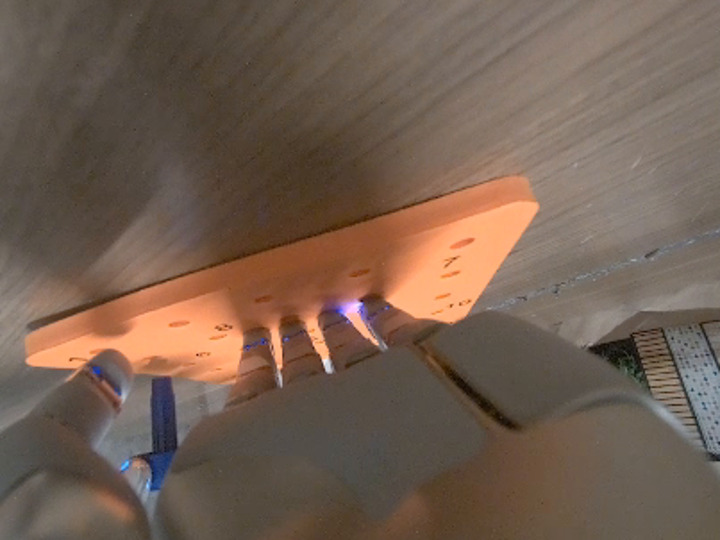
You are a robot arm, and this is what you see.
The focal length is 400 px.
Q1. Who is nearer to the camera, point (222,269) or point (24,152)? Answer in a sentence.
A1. That would be point (24,152).

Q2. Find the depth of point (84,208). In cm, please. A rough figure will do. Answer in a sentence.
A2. Its depth is about 6 cm.

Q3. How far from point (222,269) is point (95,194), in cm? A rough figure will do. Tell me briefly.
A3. About 3 cm, straight-line.

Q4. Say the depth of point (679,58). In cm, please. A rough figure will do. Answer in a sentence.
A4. I'd estimate 7 cm.

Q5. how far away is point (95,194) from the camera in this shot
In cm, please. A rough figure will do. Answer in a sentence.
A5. It's roughly 6 cm from the lens.

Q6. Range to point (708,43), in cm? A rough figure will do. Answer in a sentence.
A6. I'd estimate 7 cm.

